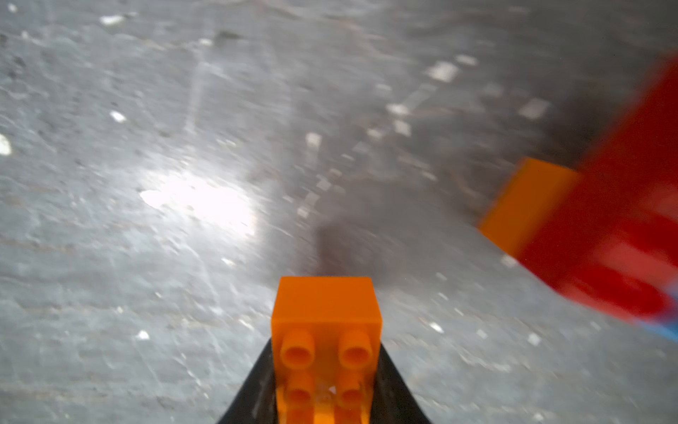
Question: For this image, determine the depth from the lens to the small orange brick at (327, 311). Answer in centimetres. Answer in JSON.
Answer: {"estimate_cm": 7.1}

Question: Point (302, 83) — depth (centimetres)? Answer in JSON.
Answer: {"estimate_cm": 7.9}

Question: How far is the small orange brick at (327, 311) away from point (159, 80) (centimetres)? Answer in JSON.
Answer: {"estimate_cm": 8.6}

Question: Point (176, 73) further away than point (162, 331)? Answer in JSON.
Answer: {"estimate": false}

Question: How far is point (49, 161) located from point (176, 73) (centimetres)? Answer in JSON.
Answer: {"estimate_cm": 5.7}

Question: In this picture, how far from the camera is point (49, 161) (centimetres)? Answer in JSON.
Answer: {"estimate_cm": 8.4}

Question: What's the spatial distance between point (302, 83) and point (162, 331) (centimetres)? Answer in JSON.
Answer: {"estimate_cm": 12.6}

